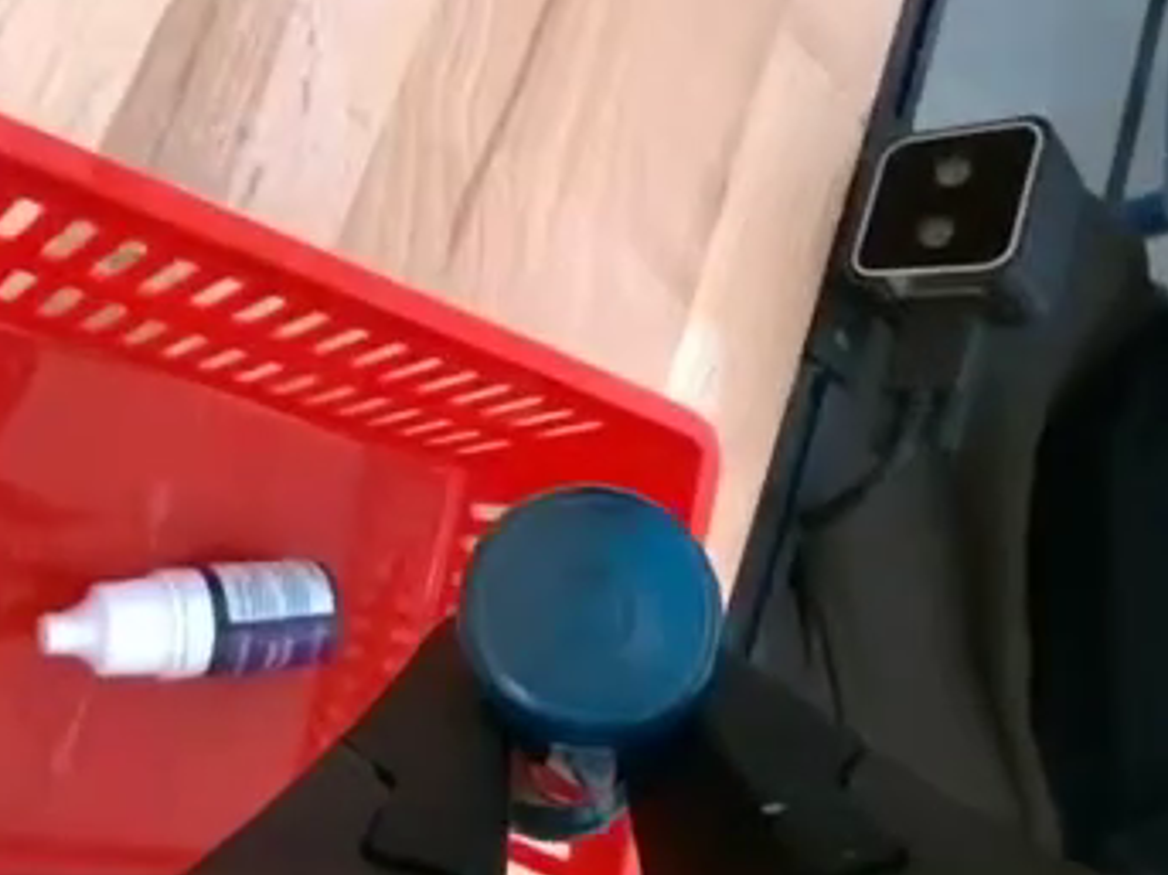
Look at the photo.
required jaw opening for the small bottle at (x=209, y=621) ... 1.7 cm
the small bottle at (x=209, y=621) depth (from camera) ... 17.8 cm
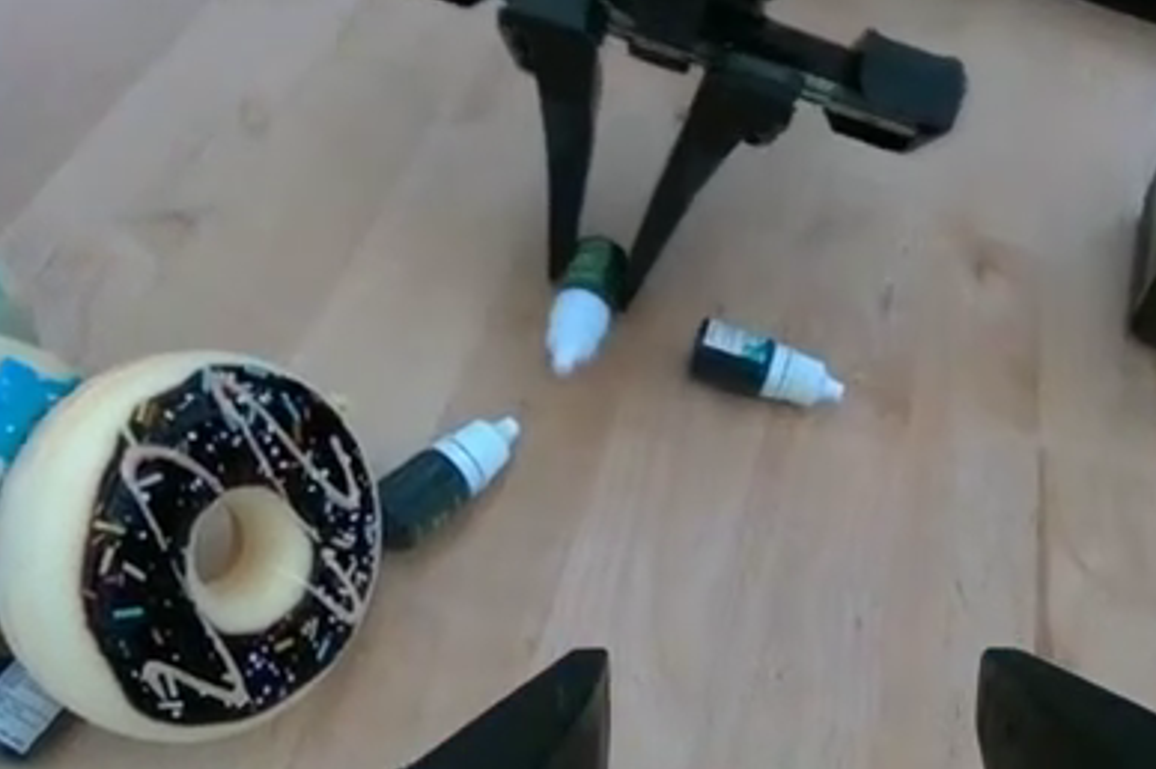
required jaw opening for the chocolate-iced doughnut at (x=174, y=651) ... 7.6 cm
the chocolate-iced doughnut at (x=174, y=651) depth (from camera) ... 18.8 cm
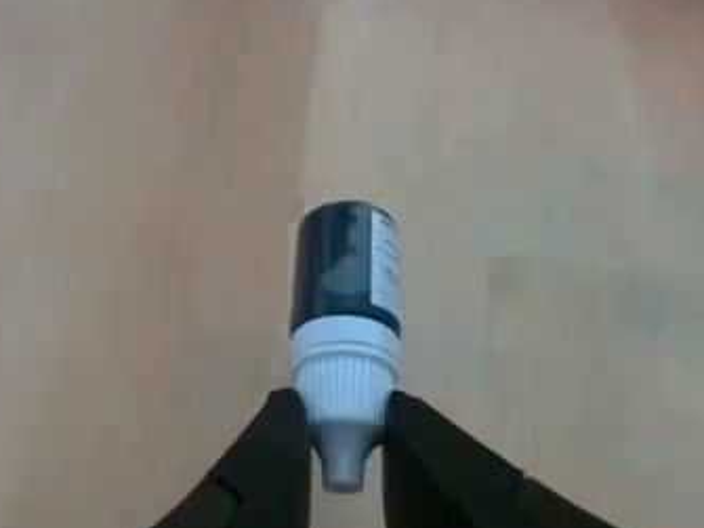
the small bottle at (x=347, y=257) depth (from camera) ... 11.2 cm
